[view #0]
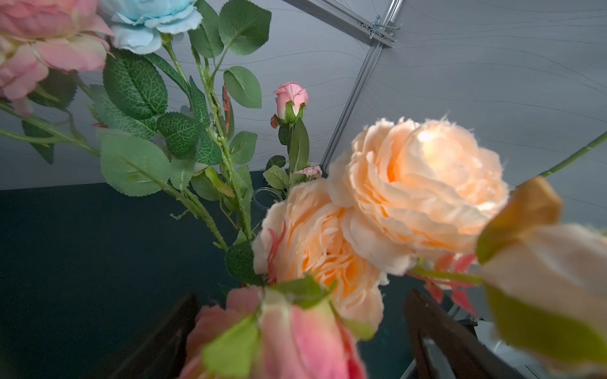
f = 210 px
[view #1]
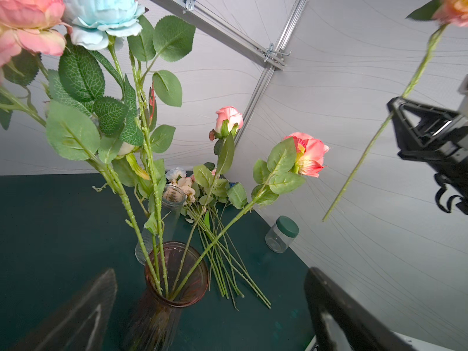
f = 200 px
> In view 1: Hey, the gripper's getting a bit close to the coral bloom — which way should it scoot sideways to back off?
Left.
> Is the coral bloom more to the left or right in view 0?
Right.
